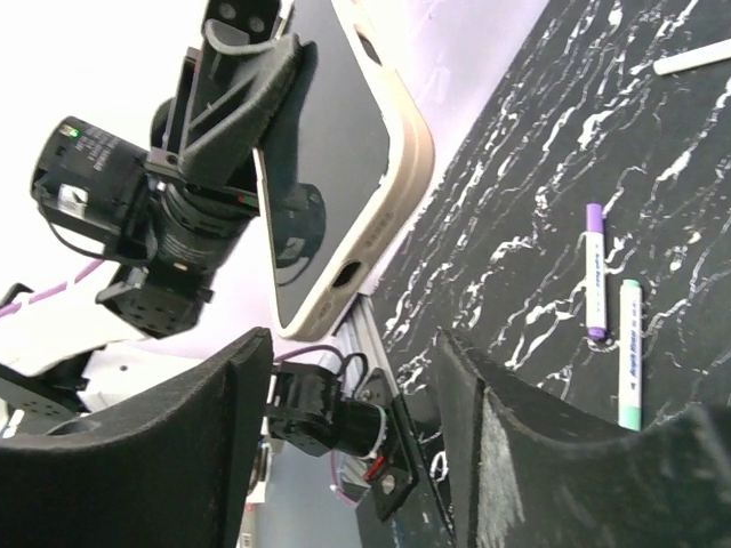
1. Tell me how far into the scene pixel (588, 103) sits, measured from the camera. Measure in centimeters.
Along the camera's viewing axis, pixel (588, 103) is 49.2 centimeters out.
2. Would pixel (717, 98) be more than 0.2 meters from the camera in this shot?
yes
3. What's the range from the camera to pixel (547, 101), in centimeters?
Pixel (547, 101) lies at roughly 56.3 centimeters from the camera.
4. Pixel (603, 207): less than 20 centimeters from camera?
no
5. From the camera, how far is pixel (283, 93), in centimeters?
Pixel (283, 93) lies at roughly 18.7 centimeters from the camera.
